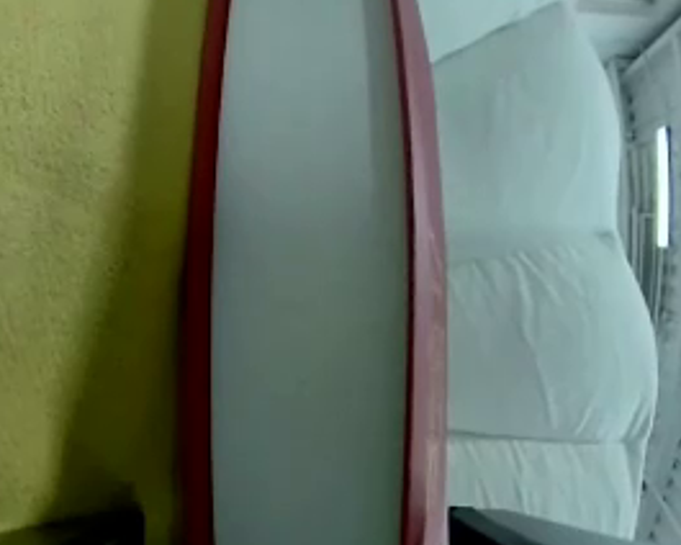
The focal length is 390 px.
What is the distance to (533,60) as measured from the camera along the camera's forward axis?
0.307 m

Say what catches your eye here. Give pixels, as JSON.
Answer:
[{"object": "book", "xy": [299, 304]}]

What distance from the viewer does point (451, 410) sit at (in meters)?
0.320

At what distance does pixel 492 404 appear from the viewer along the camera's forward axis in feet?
1.054

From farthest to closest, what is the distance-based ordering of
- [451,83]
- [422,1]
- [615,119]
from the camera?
[615,119], [451,83], [422,1]

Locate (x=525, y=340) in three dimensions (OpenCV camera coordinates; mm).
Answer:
(165, 57, 328)

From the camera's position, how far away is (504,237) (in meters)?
0.330

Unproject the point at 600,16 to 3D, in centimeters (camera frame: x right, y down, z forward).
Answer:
(250.3, -251.9, 316.0)

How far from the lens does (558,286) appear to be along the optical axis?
34.3 cm

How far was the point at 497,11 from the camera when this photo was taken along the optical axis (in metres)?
0.278

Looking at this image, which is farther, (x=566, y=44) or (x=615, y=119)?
(x=615, y=119)

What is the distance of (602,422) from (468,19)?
39.2 centimetres

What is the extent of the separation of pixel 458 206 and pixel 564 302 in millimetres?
142

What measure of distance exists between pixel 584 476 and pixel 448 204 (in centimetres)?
29.6

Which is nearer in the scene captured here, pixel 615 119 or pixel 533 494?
pixel 533 494

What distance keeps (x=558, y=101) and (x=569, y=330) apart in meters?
0.208

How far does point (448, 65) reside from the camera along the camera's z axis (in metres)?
0.285

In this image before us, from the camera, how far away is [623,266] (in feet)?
1.309
